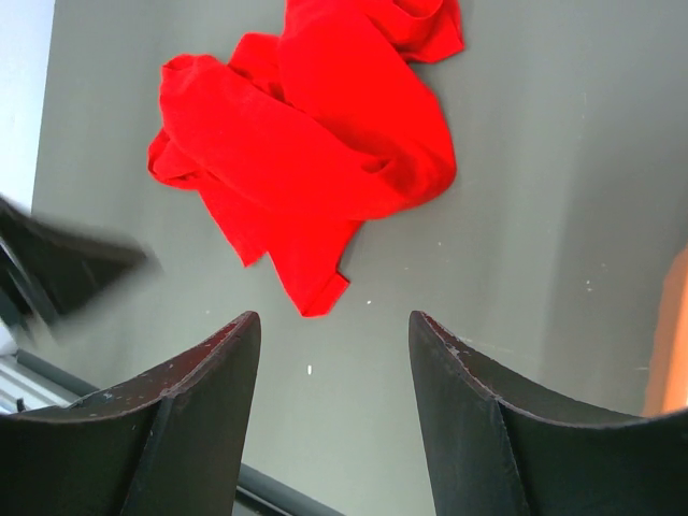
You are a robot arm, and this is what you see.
Of the two, the surface at (418, 342) and the surface at (418, 182), the farther is the surface at (418, 182).
The z-distance from the camera to the surface at (629, 142) is 28.3 cm.
Of the two, the surface at (147, 429) and the surface at (163, 275), the farther is the surface at (163, 275).
From where the picture was taken, the surface at (370, 191) is about 31.7 cm away.
Going straight from the surface at (147, 429) to the surface at (418, 182) covers 29.2 cm.
The z-distance from the camera to the surface at (506, 184) is 32.1 cm.
